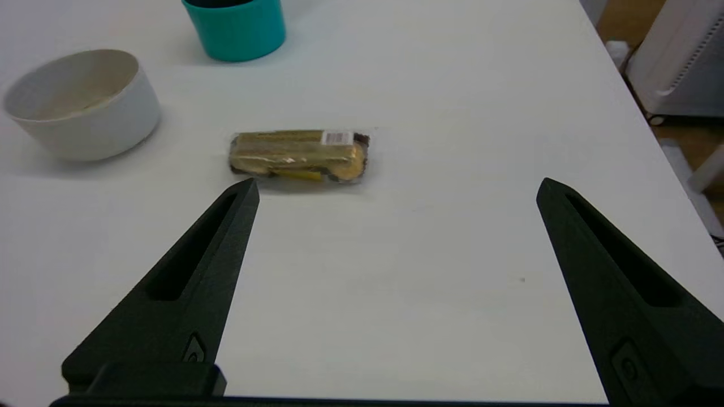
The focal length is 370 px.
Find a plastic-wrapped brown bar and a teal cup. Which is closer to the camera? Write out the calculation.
Plastic-wrapped brown bar: pixel (299, 155), depth ~ 29.7 cm
Teal cup: pixel (237, 28), depth ~ 41.2 cm
Comparison: 29.7 < 41.2
Closer to the camera: plastic-wrapped brown bar
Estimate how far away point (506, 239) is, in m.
0.274
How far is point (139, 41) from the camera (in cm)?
49.8
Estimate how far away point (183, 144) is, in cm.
35.3
